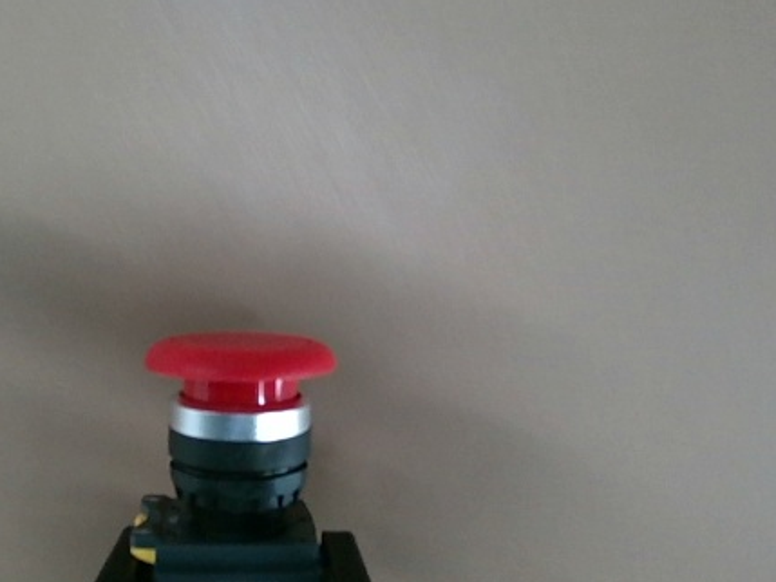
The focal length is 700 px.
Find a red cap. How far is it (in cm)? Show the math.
Position in the image: (246, 373)
Endpoints: (158, 372), (328, 372)
Span in the image = 328 − 158 = 170 px
Actual span ≈ 3.6 cm
Depth = focal length × actual span / span in the image = 700 × 3.6 / 170 = 14.8 cm
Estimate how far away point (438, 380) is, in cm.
21.0
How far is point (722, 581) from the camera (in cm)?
22.1
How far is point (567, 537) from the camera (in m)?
0.218
